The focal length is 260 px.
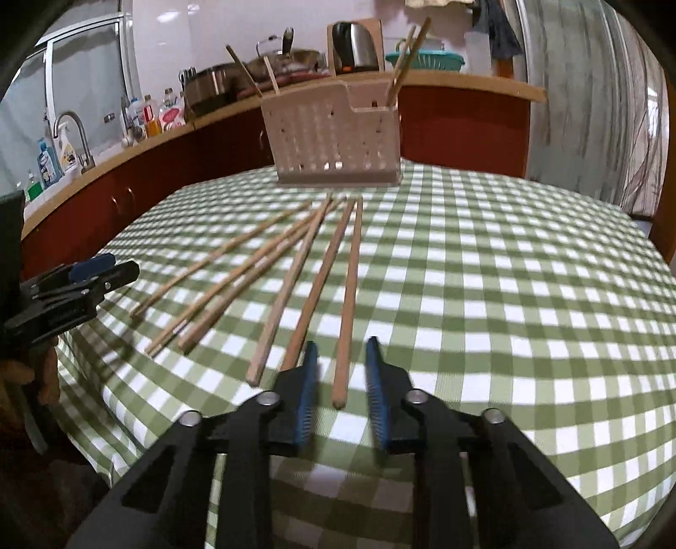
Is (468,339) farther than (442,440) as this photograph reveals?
Yes

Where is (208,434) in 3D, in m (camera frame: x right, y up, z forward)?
(-0.042, -0.048, 0.065)

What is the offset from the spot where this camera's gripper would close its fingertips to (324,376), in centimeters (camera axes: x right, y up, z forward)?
(-0.9, -1.2, 0.2)

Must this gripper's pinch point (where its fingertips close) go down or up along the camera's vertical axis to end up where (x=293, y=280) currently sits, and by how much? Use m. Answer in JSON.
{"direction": "up", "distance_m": 0.040}

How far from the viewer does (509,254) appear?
0.18 meters

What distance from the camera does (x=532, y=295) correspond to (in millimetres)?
148

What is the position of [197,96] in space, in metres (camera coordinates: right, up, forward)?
(-0.590, 0.788, 0.745)

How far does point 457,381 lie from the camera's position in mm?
115

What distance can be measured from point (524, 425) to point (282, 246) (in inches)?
8.76

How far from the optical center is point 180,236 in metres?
0.30

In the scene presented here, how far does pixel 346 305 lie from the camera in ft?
0.54

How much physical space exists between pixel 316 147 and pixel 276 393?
312 millimetres

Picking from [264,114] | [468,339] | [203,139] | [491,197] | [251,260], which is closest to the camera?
[468,339]

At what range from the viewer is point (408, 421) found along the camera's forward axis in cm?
7.2

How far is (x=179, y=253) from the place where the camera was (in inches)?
10.48

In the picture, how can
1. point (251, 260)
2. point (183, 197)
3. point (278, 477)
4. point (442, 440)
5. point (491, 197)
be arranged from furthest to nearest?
1. point (183, 197)
2. point (491, 197)
3. point (251, 260)
4. point (278, 477)
5. point (442, 440)

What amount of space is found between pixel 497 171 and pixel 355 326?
63.6 centimetres

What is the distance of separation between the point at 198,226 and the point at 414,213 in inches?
11.07

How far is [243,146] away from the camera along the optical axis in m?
0.76

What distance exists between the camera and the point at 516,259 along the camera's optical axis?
0.18m

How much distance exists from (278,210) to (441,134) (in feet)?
1.61

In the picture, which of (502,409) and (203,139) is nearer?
(502,409)

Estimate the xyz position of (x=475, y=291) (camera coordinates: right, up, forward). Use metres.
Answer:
(0.094, -0.004, 0.161)

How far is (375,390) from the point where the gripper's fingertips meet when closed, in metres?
0.04

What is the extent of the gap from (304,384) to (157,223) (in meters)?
0.46

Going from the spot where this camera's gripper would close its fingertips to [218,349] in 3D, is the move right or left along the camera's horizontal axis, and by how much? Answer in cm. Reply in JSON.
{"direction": "left", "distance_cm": 8.0}

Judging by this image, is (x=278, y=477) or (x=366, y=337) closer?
(x=278, y=477)
